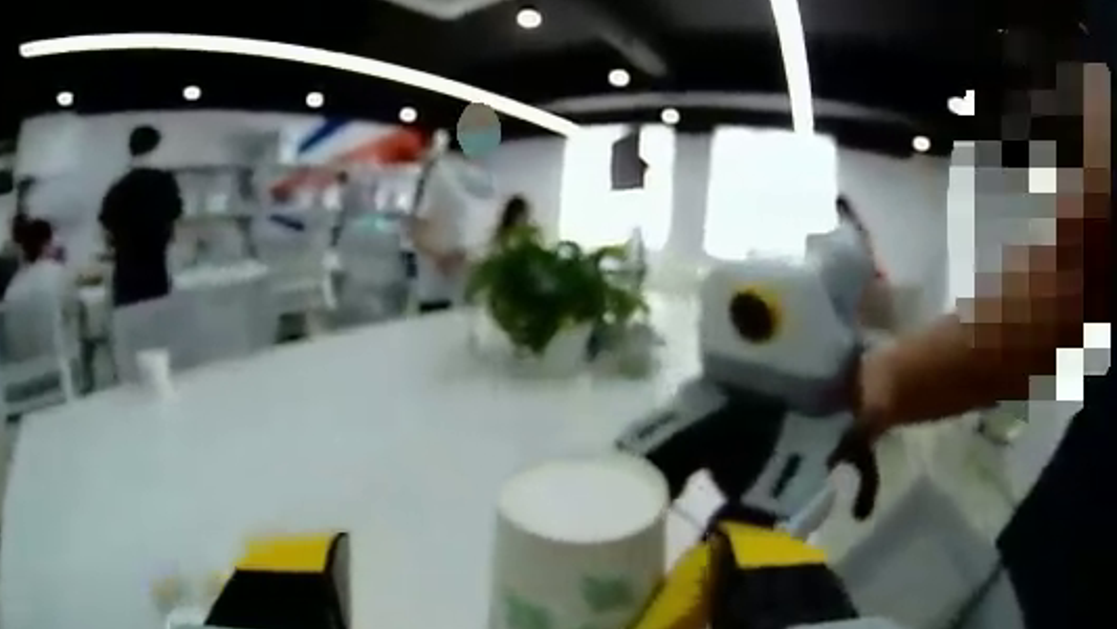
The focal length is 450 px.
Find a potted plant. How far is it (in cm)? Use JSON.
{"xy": [548, 294], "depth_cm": 83.8}
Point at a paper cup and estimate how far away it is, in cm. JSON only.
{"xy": [577, 571], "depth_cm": 10.7}
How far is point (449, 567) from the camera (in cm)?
39.3
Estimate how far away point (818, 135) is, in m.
3.90
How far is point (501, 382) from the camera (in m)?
0.89
